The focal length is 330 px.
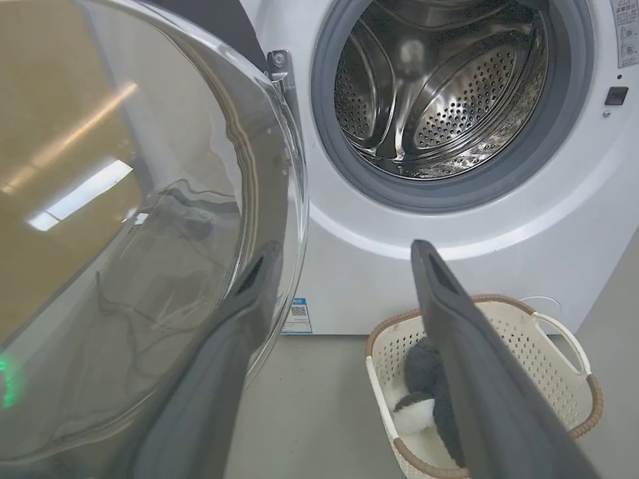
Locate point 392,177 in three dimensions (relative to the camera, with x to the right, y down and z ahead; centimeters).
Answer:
(11.1, -9.3, 48.4)

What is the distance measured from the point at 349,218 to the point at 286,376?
1.156 ft

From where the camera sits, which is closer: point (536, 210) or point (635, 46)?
point (635, 46)

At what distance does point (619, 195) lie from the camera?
404 mm

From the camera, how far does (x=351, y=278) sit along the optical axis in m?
0.566

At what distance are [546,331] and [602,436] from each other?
0.192m

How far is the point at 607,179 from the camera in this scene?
393 mm

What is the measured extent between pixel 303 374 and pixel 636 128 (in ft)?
2.169

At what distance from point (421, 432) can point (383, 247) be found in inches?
11.78

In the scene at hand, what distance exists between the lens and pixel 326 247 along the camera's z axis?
53.0cm

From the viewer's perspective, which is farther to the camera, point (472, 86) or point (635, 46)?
point (472, 86)

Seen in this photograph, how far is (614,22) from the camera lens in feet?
0.994

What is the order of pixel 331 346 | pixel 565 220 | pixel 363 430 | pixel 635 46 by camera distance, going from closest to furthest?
1. pixel 635 46
2. pixel 565 220
3. pixel 363 430
4. pixel 331 346

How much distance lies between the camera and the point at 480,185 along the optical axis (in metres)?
0.452

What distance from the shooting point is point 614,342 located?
0.589 m

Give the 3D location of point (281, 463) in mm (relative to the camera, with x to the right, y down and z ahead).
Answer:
(-61, 361, 531)

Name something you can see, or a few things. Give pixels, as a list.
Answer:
- door (96, 200)

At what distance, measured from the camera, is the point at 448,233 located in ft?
1.644
